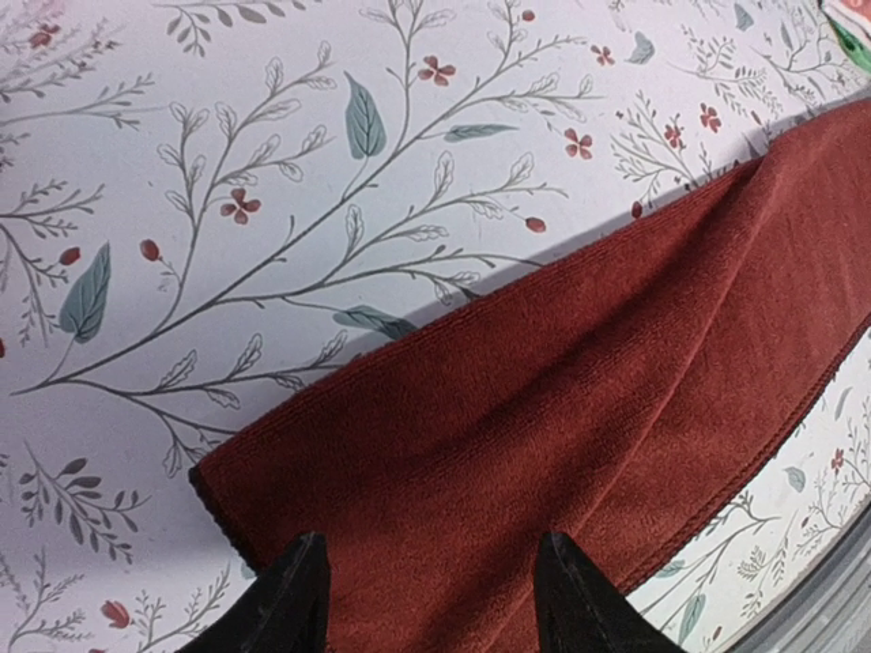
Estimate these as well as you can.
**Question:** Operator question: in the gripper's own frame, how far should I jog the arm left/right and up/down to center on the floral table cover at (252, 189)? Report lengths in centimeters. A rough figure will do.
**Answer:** Left 6 cm; up 7 cm.

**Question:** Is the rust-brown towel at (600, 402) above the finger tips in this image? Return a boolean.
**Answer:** True.

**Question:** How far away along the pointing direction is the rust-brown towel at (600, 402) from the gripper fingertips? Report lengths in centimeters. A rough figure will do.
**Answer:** 7 cm.

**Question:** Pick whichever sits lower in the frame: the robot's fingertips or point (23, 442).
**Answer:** The robot's fingertips.

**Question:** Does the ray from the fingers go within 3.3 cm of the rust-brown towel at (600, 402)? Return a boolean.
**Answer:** False

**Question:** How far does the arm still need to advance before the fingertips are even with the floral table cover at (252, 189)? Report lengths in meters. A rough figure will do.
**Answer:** 0.08 m.

